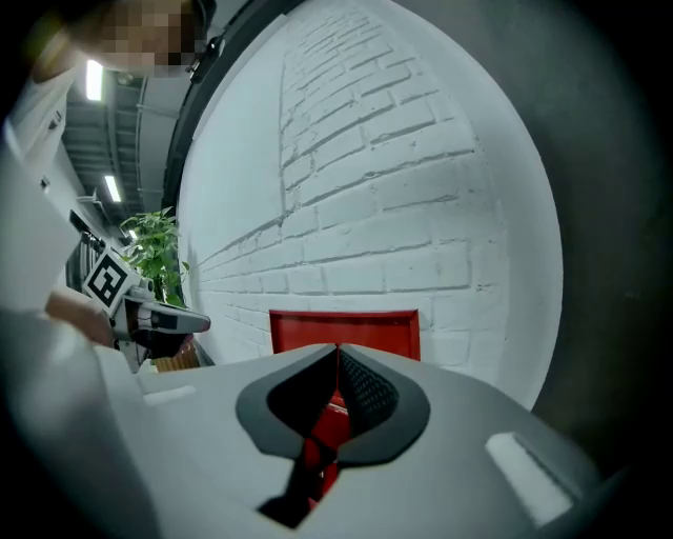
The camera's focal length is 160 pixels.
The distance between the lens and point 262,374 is 64 millimetres.
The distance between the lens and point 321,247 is 308 millimetres.
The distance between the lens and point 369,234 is 251 millimetres.
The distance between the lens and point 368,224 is 250 millimetres.
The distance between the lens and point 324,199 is 293 millimetres.
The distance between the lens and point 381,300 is 251 millimetres.
